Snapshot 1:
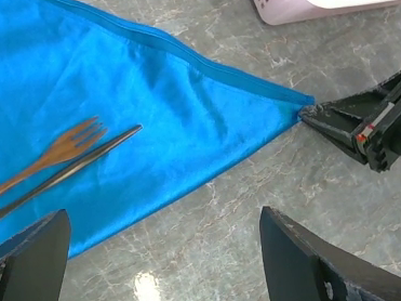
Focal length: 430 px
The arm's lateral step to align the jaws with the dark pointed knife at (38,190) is eleven centimetres left.
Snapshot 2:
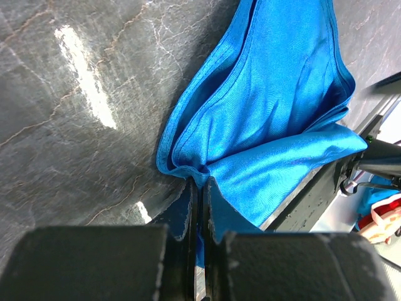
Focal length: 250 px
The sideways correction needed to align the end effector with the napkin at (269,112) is five centimetres right.
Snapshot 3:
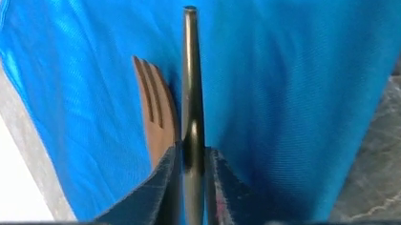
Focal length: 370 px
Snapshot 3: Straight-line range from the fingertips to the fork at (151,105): four centimetres.
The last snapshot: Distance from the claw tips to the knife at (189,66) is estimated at four centimetres.
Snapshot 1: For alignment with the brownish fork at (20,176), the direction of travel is left.
